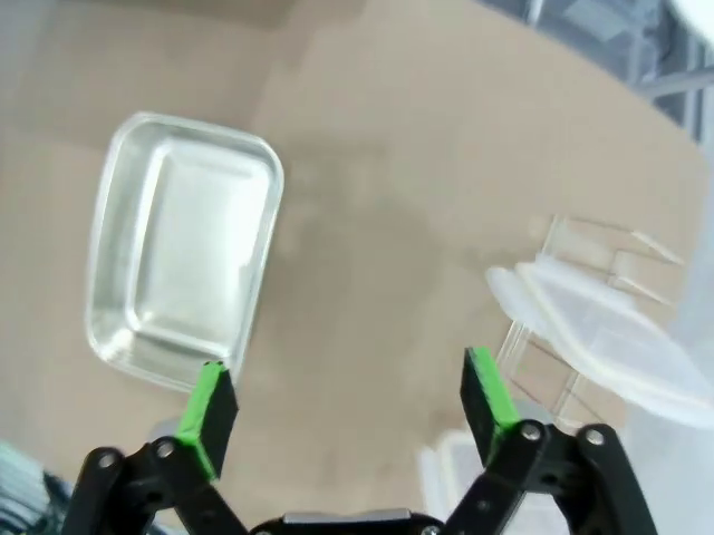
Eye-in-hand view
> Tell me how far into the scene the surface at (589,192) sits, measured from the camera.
33.2 cm
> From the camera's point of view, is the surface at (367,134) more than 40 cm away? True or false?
false
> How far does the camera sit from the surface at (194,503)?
7.5 cm
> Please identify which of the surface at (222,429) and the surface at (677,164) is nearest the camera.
the surface at (222,429)
